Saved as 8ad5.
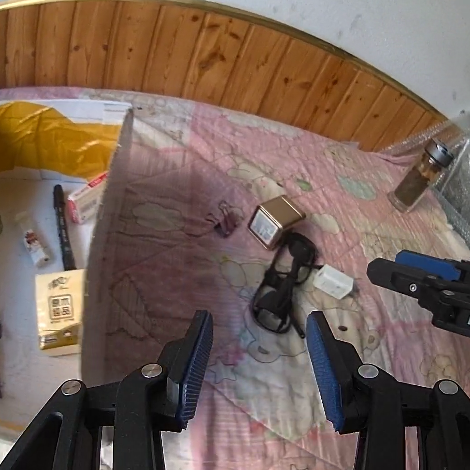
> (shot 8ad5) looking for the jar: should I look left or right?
right
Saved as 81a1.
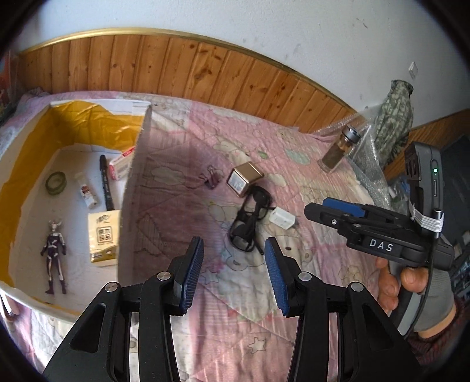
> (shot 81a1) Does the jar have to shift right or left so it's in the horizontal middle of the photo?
left
